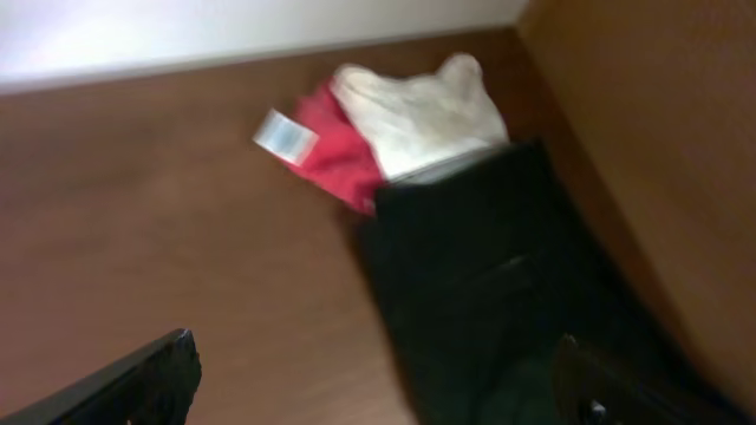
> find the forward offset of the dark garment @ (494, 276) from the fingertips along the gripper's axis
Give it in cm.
22.5 centimetres
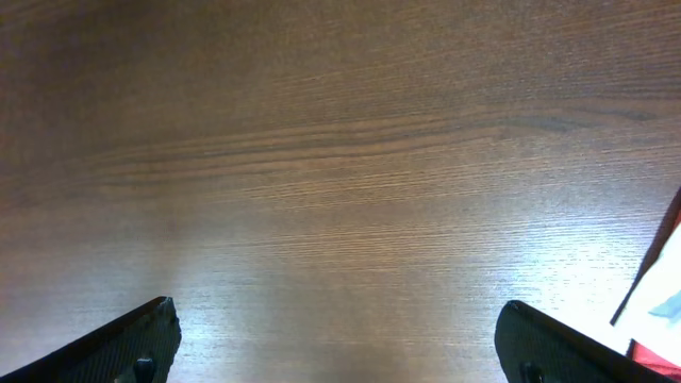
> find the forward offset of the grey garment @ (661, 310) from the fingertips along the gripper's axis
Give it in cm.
13.2 centimetres
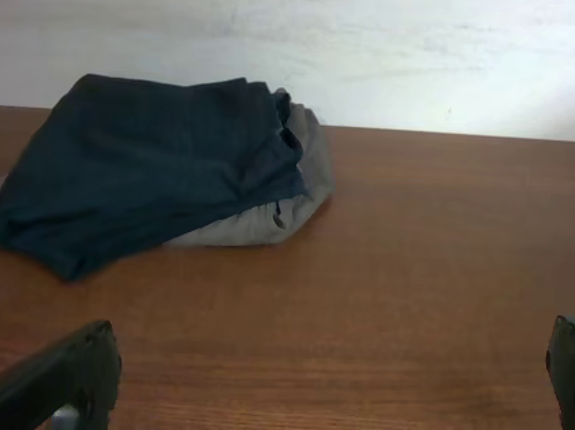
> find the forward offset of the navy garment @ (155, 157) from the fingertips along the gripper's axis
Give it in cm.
29.9 centimetres
